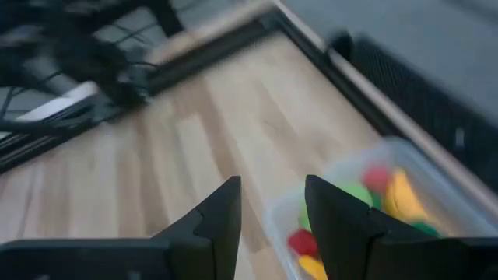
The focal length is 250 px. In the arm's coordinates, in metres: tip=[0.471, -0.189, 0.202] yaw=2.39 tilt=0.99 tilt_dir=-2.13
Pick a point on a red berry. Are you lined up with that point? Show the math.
Red berry: pixel (301, 241)
Where the gripper would land if it went straight down: (309, 259)
Error right in the image ≈ -0.006 m
Error up in the image ≈ 0.017 m
Image right, in the arm's axes = (cos(yaw), sin(yaw)) = (cos(2.39), sin(2.39)) = (-0.731, 0.683)
Image up, in the arm's axes = (-sin(yaw), cos(yaw)) = (-0.683, -0.731)
Move = error right · image right + error up · image up = -0.006 · (-0.731, 0.683) + 0.017 · (-0.683, -0.731) = (-0.007, -0.017) m
New position = tip + move = (0.471, -0.189) + (-0.007, -0.017) = (0.464, -0.206) m
Length of the move = √((-0.007)² + (-0.017)²) = 0.018 m
Lined up (within 0.02 m)? 0.018 < 0.02, so yes
